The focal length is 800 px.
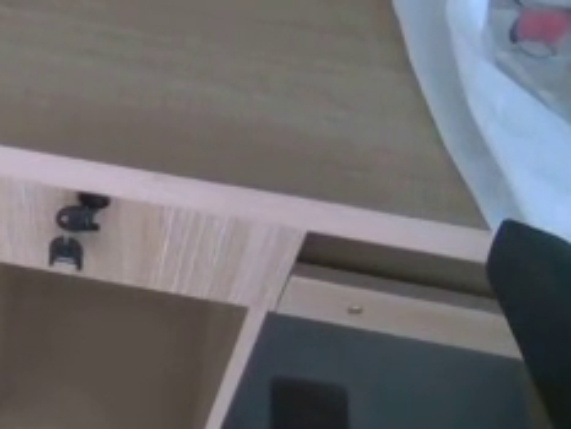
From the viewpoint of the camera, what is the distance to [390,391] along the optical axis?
49.45 inches

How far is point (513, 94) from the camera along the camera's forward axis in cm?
49.6

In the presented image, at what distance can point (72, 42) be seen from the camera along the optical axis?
1.767ft

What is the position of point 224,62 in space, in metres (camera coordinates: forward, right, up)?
(0.561, -0.042, 0.101)

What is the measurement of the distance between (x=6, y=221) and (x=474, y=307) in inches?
13.05

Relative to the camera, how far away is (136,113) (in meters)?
0.507

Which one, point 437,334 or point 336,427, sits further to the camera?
point 336,427

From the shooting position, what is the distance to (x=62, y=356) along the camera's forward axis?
1007 mm

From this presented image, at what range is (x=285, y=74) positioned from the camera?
56.5 centimetres

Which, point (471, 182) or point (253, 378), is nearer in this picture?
point (471, 182)

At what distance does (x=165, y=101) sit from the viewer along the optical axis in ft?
1.712

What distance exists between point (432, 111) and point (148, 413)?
594mm

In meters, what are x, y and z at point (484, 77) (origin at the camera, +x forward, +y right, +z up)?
(0.506, 0.110, 0.076)

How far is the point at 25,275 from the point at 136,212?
0.579 meters

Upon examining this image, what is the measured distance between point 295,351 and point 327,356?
4.9cm

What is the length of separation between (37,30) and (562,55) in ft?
1.230

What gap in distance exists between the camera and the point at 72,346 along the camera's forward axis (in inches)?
40.10

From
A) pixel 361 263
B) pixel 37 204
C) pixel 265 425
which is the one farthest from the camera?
pixel 265 425

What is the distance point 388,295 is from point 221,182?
0.537 feet

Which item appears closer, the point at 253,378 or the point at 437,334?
the point at 437,334

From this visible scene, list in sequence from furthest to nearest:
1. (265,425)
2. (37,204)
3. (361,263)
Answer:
(265,425) → (361,263) → (37,204)

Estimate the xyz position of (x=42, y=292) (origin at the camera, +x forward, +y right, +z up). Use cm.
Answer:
(105.7, -32.5, -10.7)

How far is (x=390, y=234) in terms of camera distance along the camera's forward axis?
20.20 inches
